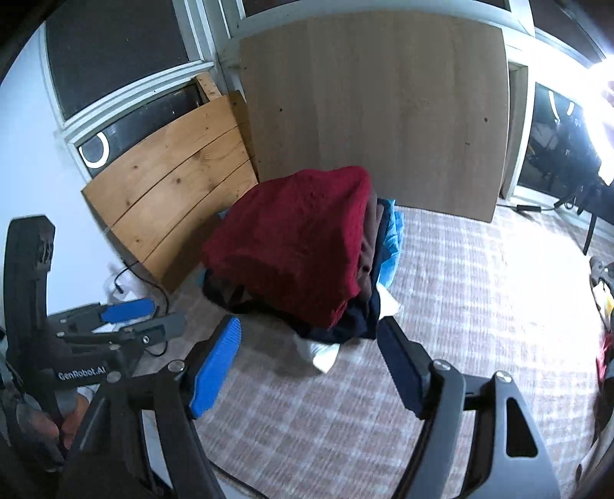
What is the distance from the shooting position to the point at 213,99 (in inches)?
17.71

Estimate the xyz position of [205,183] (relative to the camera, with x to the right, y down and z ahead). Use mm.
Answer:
(-223, -159, 470)

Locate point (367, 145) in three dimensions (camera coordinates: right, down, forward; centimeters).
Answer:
(11.7, -21.4, 41.4)

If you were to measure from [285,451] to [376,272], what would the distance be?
0.833 ft

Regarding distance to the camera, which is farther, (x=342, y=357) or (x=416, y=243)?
(x=416, y=243)

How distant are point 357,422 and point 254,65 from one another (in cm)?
66.7

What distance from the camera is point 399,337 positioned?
9.0 centimetres

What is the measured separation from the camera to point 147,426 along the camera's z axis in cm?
21.4

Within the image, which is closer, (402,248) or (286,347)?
(286,347)

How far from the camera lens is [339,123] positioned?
41.2 centimetres

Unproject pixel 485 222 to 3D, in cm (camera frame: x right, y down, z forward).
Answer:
(35.9, -6.7, 37.3)

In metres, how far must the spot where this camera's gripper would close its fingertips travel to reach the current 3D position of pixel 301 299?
0.147

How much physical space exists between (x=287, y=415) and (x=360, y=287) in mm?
175

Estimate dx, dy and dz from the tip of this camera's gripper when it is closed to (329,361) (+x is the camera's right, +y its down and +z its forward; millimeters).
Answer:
(25, 90, 134)

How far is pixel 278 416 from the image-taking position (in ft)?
0.735

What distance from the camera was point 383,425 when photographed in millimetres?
197

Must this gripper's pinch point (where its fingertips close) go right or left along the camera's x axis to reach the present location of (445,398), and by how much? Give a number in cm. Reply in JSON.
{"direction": "right", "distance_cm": 4.1}

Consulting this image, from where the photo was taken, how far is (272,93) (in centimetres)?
42.7

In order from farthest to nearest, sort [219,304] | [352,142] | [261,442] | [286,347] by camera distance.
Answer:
1. [352,142]
2. [219,304]
3. [286,347]
4. [261,442]

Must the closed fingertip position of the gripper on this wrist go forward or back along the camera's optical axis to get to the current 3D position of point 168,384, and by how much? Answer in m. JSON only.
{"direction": "back", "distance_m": 0.070}

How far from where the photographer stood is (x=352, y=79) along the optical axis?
0.347m

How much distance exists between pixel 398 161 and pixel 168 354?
0.532 metres

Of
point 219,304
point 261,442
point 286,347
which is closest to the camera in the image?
point 261,442

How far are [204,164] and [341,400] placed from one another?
0.508m

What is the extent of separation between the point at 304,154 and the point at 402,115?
228 millimetres

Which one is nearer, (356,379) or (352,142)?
(356,379)

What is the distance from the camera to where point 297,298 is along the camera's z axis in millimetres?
277
